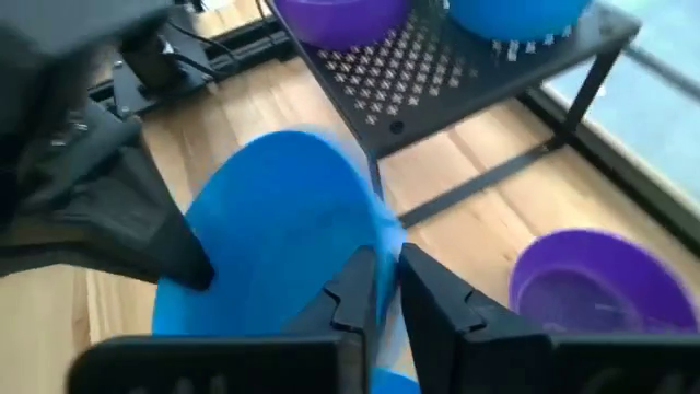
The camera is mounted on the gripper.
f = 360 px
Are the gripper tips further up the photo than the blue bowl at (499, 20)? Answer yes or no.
no

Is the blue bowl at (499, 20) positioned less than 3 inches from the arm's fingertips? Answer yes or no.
no

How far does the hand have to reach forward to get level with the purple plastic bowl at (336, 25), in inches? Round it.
7 inches

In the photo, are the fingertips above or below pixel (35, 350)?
above

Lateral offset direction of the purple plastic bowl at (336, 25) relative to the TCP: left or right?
left

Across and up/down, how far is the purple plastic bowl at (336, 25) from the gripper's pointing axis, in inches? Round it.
left by 1 inch, then up by 3 inches

